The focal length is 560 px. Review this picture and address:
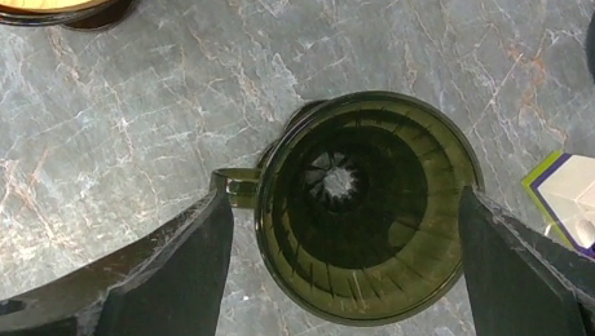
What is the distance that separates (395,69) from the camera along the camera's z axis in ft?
1.060

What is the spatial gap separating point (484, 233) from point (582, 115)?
27.3cm

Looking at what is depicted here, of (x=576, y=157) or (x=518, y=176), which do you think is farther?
(x=518, y=176)

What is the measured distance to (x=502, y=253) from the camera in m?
0.104

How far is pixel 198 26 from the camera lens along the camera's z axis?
0.305 m

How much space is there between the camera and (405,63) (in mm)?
323

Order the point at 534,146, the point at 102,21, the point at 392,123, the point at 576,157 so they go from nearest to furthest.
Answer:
the point at 392,123 < the point at 102,21 < the point at 576,157 < the point at 534,146

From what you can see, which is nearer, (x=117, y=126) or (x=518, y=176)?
(x=117, y=126)

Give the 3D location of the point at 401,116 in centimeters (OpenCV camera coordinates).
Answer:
(4.8, -2.3, 25.1)

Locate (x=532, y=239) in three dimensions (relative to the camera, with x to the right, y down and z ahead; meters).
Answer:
(0.045, 0.014, 0.103)

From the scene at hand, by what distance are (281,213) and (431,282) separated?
78mm

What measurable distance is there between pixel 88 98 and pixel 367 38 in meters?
0.156

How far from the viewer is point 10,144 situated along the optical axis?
0.301m

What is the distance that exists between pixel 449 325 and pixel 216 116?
0.194 metres

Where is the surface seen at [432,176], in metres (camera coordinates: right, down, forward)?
(0.067, 0.004, 0.273)

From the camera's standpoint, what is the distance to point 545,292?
0.081 m

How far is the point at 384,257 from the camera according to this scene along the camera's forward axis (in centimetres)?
28.5

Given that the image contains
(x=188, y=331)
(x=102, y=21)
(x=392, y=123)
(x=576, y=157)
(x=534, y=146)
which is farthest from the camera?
(x=534, y=146)

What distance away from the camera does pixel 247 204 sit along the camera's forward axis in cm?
24.7

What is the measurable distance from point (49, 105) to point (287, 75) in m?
0.125

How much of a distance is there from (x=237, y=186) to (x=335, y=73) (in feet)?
0.351

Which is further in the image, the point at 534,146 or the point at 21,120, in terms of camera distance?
the point at 534,146

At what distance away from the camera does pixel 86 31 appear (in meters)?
0.298
